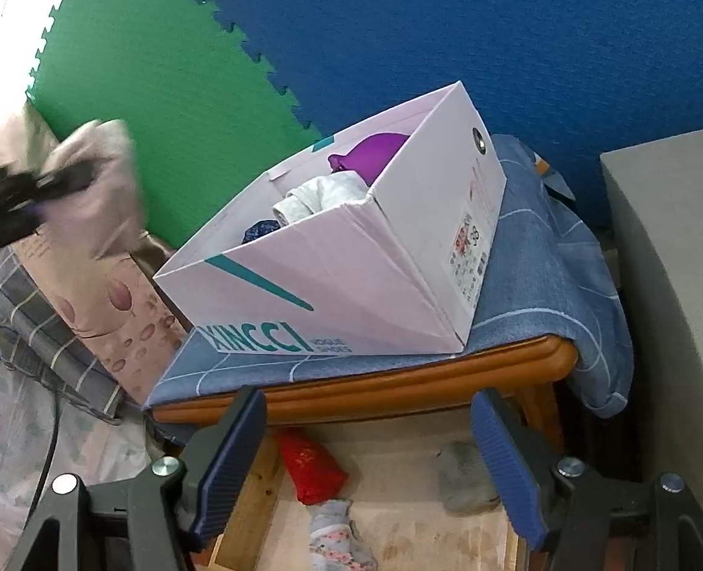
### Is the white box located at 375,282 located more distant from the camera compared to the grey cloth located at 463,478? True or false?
false

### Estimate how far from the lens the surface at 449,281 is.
0.215 m

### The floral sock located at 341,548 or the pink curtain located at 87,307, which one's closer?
the floral sock

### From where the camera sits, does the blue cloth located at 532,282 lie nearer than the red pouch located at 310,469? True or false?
true

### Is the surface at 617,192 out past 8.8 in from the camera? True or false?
true

